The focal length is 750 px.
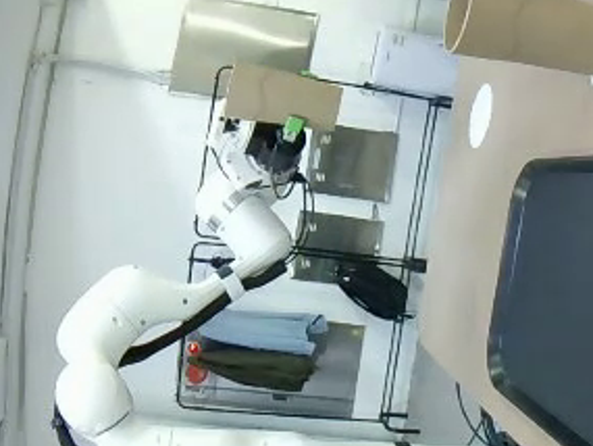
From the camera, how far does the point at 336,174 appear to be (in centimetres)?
427.2

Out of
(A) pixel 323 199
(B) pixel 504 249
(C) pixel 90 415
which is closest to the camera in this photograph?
(B) pixel 504 249

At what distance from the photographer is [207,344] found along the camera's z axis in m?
4.084

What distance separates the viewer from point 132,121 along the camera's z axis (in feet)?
14.057

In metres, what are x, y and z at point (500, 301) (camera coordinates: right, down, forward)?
(0.236, 0.089, 0.857)

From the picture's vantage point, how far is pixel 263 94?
3.570 feet

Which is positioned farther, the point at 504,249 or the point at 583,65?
the point at 504,249

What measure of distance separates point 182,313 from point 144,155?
3168 mm

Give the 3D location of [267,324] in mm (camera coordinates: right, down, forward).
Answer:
(-164, 545, 4138)

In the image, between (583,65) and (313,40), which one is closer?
(583,65)

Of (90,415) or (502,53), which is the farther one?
(90,415)

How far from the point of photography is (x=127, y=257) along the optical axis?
14.019 ft

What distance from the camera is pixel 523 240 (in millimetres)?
828

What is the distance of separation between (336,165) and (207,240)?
829 millimetres

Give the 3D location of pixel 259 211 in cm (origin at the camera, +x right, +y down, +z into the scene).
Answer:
(-6.2, -2.0, 125.3)

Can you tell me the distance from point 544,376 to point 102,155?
384.1cm

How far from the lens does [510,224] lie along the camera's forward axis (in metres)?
0.853

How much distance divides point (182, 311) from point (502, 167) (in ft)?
1.889

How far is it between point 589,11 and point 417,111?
372.8cm

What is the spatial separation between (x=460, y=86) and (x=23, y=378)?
3710 mm

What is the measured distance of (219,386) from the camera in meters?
4.252

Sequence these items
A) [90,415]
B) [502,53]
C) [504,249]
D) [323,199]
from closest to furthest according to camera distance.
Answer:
[502,53] < [504,249] < [90,415] < [323,199]

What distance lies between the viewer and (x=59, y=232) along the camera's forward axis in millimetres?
4240
